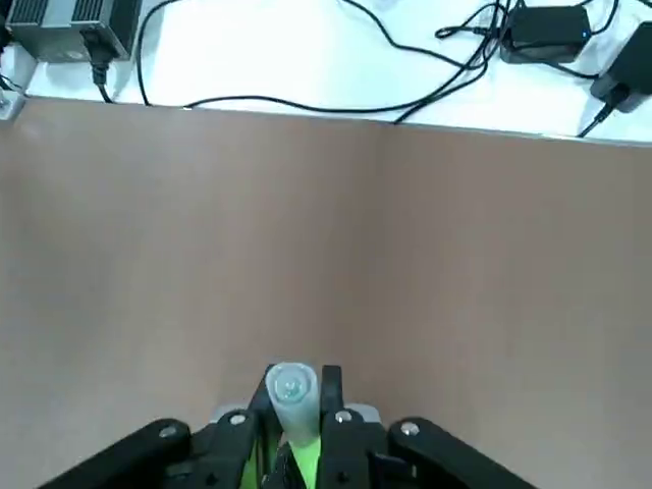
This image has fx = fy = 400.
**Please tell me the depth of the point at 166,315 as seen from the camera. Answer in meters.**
Somewhere near 0.382 meters.

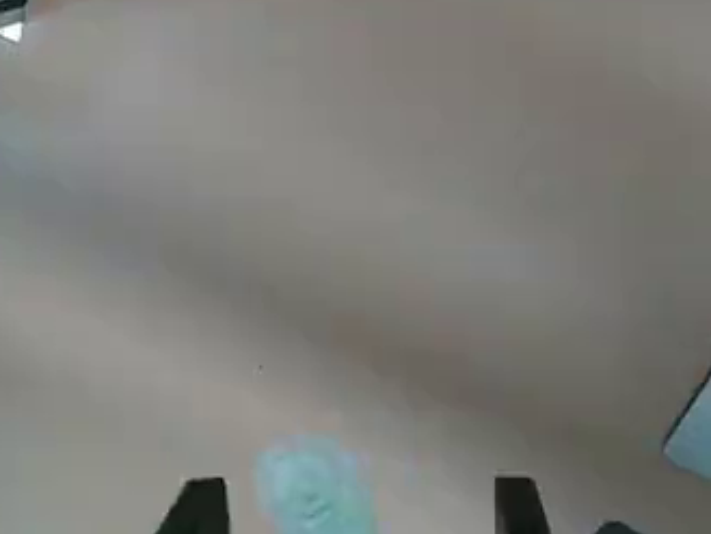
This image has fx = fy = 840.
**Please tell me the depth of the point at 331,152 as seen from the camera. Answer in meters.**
Somewhere near 0.615 meters.

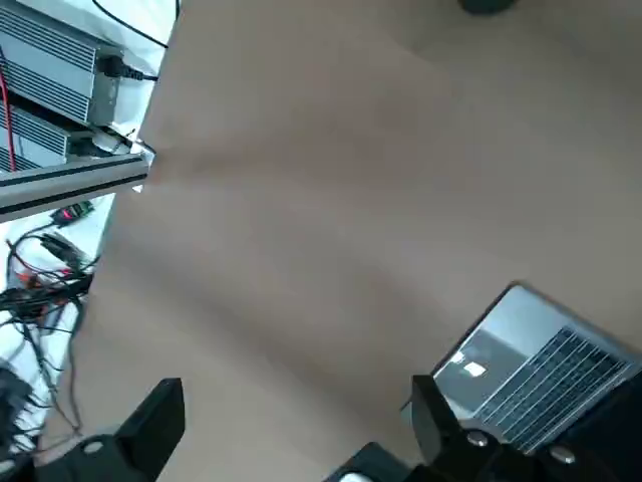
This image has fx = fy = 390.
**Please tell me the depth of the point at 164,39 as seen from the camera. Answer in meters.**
Somewhere near 0.566 meters.

